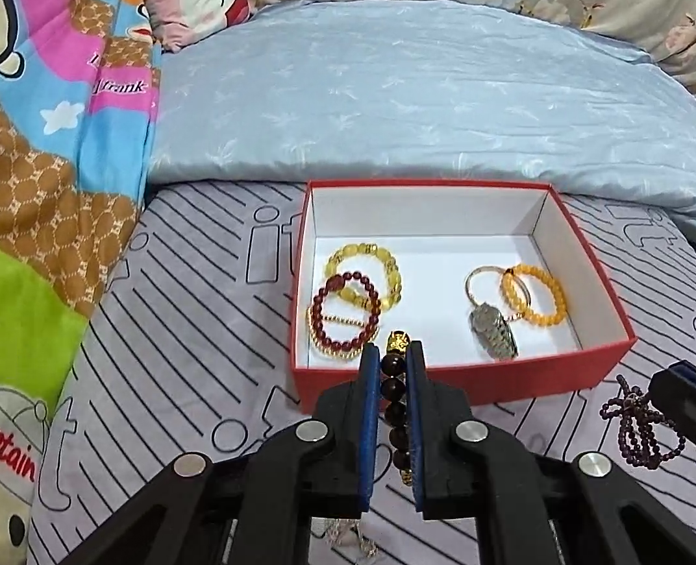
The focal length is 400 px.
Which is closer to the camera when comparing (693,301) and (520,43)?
(693,301)

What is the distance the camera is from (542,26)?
0.86m

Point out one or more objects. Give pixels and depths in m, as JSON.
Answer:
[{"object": "red box", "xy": [599, 351], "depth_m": 0.219}, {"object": "blue quilt", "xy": [424, 102], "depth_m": 0.512}]

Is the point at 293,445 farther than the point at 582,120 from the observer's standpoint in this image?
No

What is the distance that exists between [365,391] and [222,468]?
39 mm

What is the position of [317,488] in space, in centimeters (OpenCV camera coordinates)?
(-0.7, 3.8, 6.7)

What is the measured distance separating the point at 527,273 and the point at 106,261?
0.43 metres

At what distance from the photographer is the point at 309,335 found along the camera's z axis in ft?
1.00

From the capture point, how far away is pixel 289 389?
28.1 cm

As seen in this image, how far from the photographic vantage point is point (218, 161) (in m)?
0.42

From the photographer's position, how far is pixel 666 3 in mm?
657

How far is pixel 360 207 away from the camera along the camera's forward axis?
0.36 m

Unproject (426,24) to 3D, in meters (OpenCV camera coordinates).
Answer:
(0.179, -0.625, 0.812)

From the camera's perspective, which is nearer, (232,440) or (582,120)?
(232,440)

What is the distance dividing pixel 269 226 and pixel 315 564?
0.30m

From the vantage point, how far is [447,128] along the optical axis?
46.2 centimetres

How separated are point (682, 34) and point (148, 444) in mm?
1483

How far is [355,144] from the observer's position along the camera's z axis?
43.1 cm
